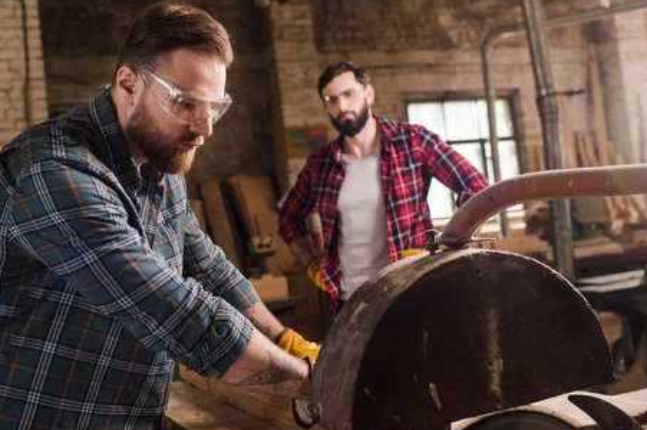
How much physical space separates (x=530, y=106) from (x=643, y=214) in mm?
1925

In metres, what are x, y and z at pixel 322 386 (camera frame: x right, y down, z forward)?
(0.00, 0.35, 1.49)

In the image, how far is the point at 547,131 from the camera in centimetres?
663

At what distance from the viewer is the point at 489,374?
1.47m

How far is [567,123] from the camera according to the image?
9.32m

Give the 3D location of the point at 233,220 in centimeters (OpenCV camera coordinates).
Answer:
(-99, 6, 804)

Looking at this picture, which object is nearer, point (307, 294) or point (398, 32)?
point (307, 294)

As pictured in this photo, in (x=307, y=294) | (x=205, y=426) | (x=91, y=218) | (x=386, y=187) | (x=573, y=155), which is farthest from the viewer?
(x=573, y=155)

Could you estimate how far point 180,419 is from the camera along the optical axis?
7.76 feet

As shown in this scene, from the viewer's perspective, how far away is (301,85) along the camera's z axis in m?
8.15

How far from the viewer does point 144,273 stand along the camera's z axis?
150cm

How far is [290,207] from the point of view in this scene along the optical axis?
3.99 m

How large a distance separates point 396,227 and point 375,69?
5792 millimetres

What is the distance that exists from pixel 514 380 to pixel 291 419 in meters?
0.75

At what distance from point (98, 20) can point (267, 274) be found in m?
3.62

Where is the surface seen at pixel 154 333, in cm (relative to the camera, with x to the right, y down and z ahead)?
(-35, 25, 153)

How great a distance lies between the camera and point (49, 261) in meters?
1.52

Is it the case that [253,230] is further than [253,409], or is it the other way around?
[253,230]

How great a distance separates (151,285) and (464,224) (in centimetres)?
68

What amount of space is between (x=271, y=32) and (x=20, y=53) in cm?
304

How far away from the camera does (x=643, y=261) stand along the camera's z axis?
326 inches

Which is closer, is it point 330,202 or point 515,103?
point 330,202

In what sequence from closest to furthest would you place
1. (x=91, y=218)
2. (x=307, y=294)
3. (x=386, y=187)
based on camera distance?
(x=91, y=218), (x=386, y=187), (x=307, y=294)
